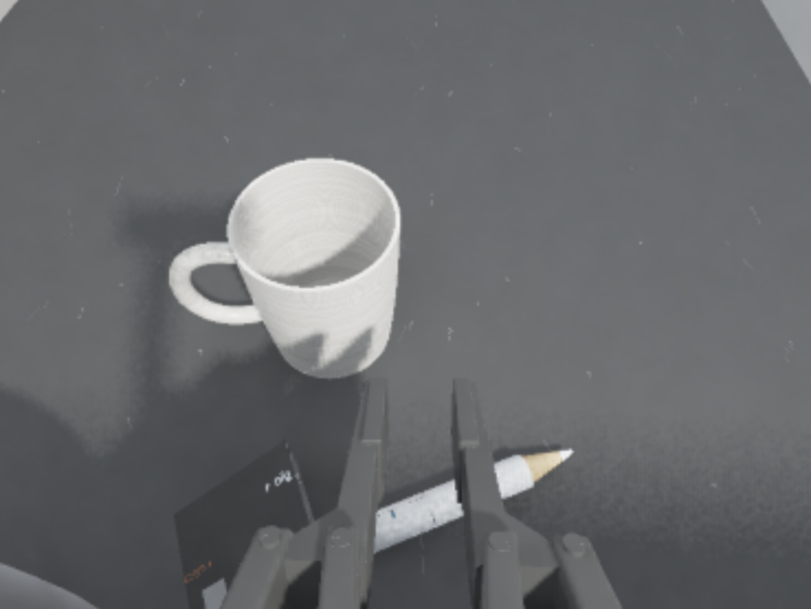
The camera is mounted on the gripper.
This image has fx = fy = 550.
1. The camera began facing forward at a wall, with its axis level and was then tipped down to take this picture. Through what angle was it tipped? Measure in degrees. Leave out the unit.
59
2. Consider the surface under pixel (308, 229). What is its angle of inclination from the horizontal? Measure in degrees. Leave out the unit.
87
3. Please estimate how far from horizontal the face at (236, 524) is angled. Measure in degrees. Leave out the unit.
33
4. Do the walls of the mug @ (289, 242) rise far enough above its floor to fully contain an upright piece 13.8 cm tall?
No.
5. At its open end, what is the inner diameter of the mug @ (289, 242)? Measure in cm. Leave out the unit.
7.6
